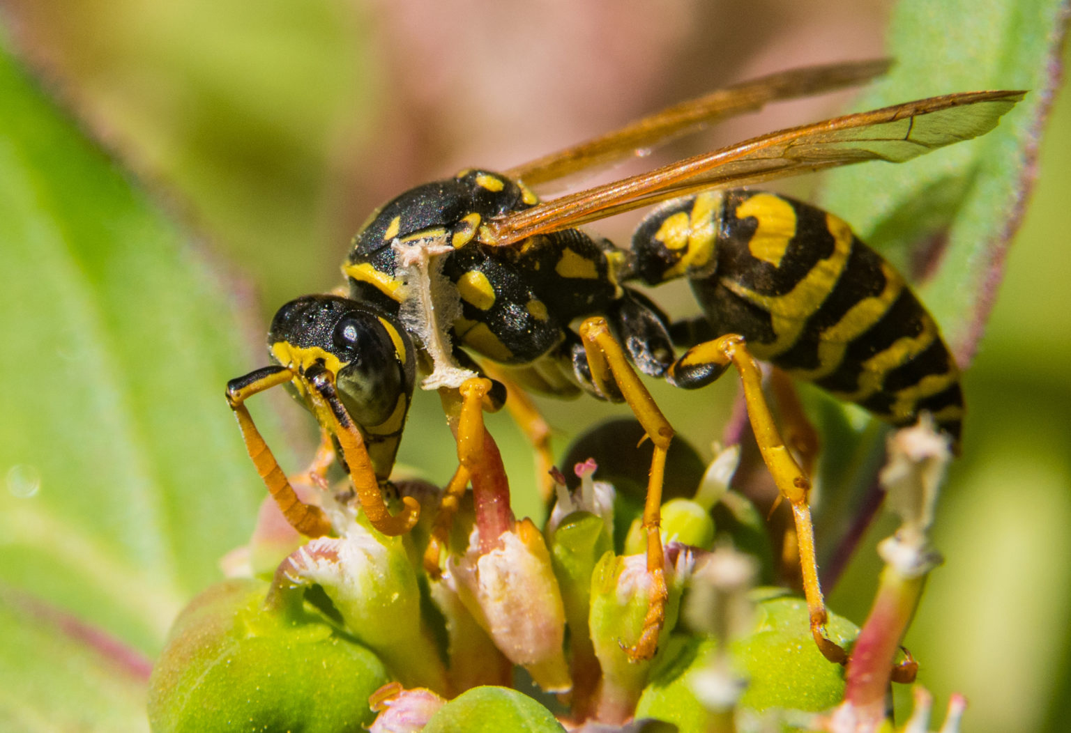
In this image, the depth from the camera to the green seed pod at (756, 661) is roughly 0.030 metres.
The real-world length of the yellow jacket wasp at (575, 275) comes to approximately 0.017 metres.
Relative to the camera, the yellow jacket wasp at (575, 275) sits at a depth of 0.039 metres.
